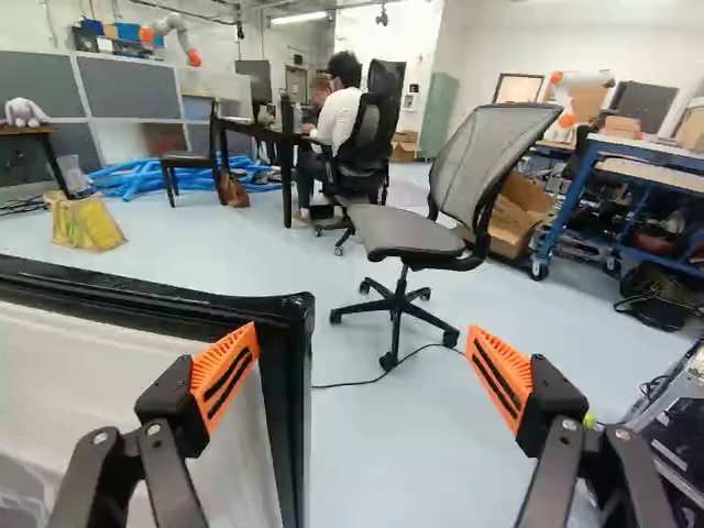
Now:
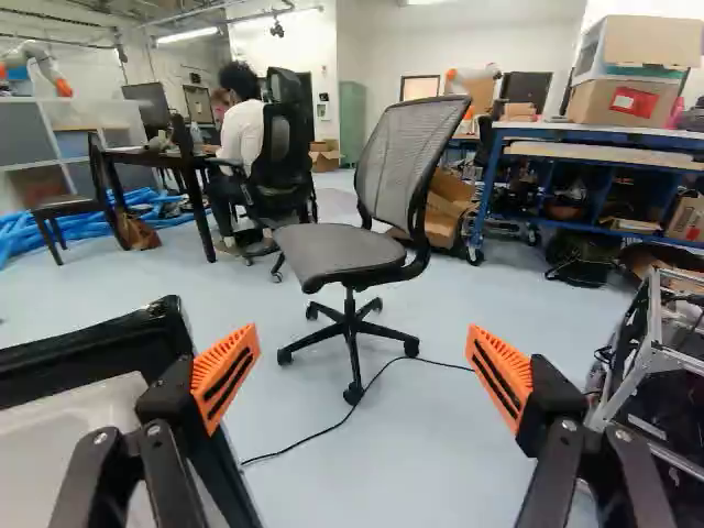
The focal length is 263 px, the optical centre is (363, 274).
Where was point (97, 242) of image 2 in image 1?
[201, 194]
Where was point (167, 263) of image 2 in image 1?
[253, 222]
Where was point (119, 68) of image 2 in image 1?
[235, 44]
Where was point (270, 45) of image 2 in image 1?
[372, 32]
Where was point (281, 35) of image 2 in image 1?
[384, 24]
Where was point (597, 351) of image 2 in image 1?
[644, 385]
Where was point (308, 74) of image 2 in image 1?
[403, 64]
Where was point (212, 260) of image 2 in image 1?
[288, 226]
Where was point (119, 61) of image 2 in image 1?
[236, 37]
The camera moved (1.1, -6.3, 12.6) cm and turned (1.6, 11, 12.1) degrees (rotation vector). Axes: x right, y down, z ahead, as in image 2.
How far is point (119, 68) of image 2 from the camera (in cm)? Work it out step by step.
In image 1: (235, 44)
Lens distortion: too large to triangulate
Depth by eye ~ 555.5 cm
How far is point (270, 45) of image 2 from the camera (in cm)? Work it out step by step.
In image 1: (372, 32)
Lens distortion: small
Corrected for the turn = (372, 32) rotated by (-1.6, -11, -12.1) degrees = (271, 47)
Disparity in y = 47 - 45 = 2 px, too small to triangulate
Depth by eye ~ 564.1 cm
